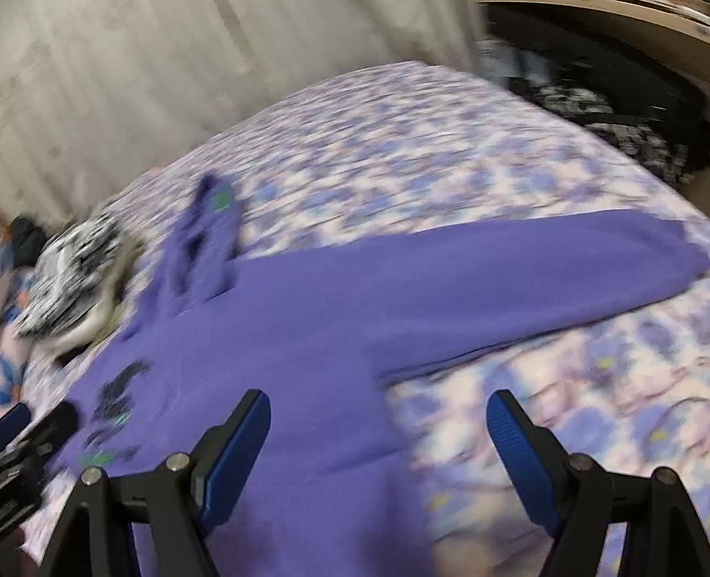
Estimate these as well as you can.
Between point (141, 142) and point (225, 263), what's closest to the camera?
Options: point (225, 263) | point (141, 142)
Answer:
point (225, 263)
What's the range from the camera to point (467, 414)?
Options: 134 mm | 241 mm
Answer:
241 mm
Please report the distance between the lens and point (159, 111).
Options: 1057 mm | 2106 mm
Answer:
1057 mm
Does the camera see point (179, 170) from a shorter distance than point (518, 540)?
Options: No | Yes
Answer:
No
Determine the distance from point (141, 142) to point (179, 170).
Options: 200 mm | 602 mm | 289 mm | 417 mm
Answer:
417 mm
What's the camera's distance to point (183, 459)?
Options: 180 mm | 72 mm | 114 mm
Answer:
72 mm
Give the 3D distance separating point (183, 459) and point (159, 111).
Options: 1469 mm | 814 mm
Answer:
1469 mm
